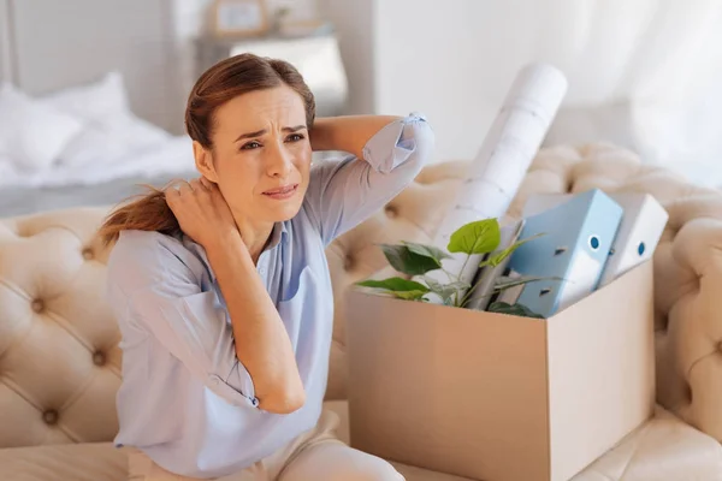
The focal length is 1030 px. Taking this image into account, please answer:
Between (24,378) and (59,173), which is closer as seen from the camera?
(24,378)

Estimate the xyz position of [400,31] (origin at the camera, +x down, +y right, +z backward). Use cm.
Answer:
(-99, 19, -489)

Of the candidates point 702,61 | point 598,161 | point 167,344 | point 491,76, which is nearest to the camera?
point 167,344

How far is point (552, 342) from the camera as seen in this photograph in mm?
1482

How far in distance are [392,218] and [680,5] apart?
2095 mm

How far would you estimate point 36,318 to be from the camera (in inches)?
72.3

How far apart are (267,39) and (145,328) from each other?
12.7ft

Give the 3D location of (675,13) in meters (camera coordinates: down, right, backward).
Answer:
(-0.81, 1.12, -3.68)

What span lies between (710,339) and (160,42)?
389cm

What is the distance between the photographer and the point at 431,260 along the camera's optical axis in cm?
160

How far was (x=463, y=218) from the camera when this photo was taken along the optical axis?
1.79 m

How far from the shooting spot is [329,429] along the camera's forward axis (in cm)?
169

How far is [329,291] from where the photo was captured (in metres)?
1.58

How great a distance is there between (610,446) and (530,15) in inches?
111

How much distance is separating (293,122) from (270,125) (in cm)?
4

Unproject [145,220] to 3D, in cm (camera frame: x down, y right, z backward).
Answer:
(-3, -30, -143)

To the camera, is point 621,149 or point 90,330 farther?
point 621,149

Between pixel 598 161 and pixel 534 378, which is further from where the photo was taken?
pixel 598 161

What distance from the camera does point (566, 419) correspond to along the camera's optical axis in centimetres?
154

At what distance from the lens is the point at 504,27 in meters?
4.29

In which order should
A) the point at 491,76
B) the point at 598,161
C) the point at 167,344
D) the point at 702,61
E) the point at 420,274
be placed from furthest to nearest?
the point at 491,76
the point at 702,61
the point at 598,161
the point at 420,274
the point at 167,344

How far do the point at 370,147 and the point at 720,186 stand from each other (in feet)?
8.34

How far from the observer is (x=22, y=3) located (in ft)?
15.7
